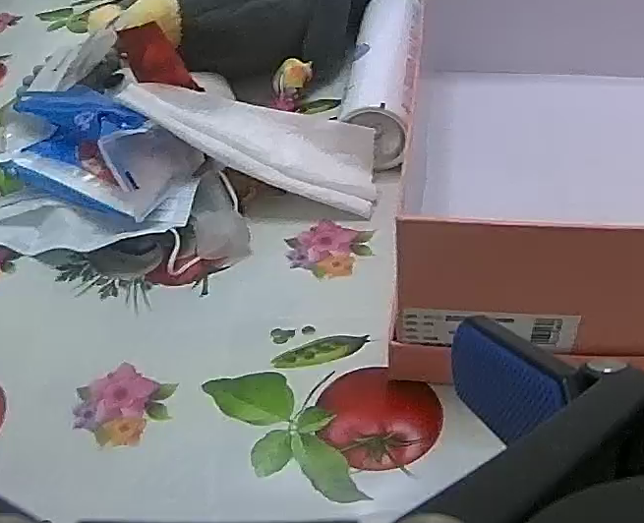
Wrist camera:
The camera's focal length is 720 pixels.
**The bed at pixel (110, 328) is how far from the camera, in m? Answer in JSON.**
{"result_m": 0.456}

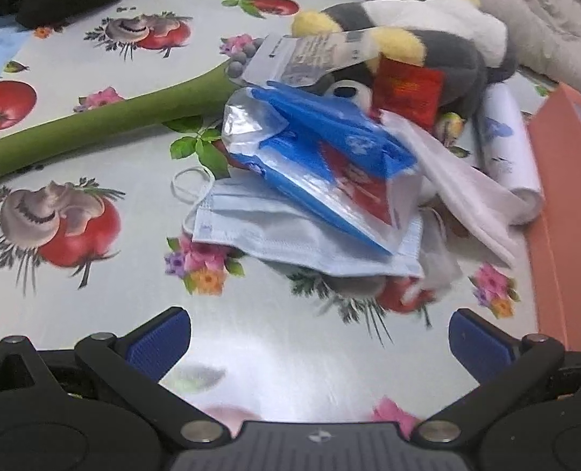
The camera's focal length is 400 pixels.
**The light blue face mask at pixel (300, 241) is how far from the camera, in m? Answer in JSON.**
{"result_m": 0.289}

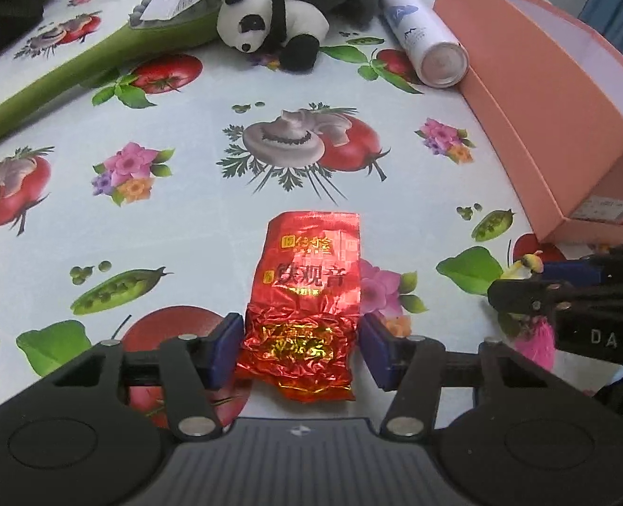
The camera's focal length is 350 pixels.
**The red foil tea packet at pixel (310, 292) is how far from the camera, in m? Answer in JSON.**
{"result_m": 0.164}

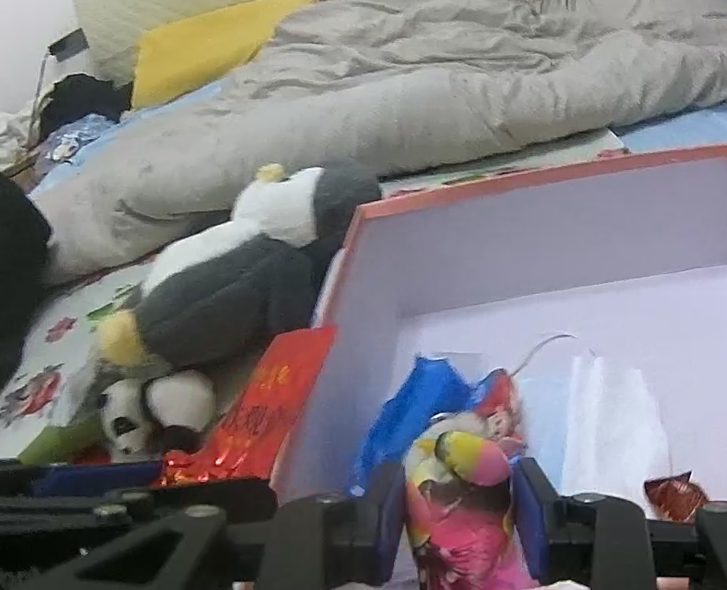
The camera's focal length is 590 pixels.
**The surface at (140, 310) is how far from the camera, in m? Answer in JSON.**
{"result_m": 0.488}

